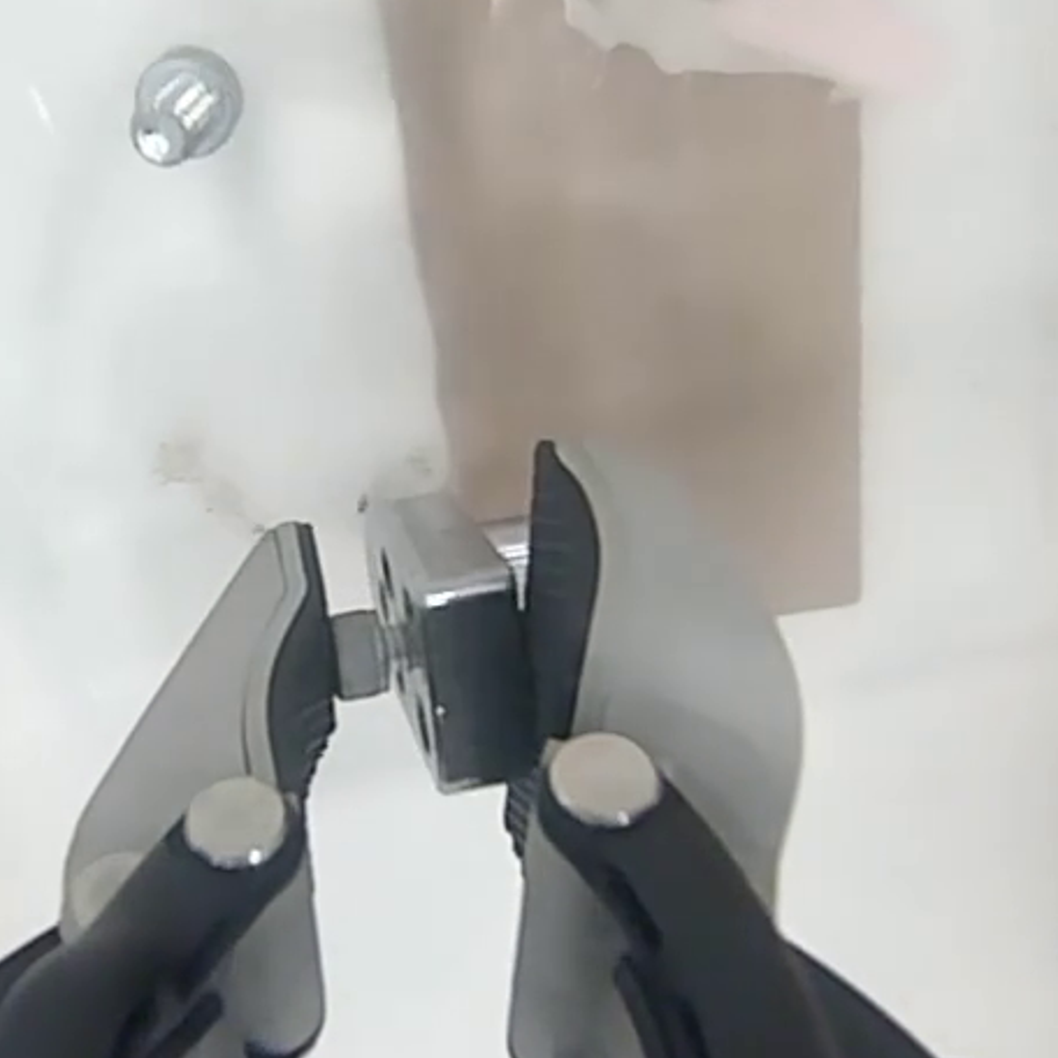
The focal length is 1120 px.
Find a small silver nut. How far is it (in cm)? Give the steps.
Pixel: (189, 107)
Endpoints: (185, 47), (185, 161)
Apparent size = 161 - 47 = 114 px
True size: about 1.4 cm
Depth = focal length * true size / apparent size = 1120 * 1.4 / 114 = 13.8 cm
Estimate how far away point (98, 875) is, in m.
0.085
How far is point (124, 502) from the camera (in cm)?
17.4
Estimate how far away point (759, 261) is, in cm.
15.4
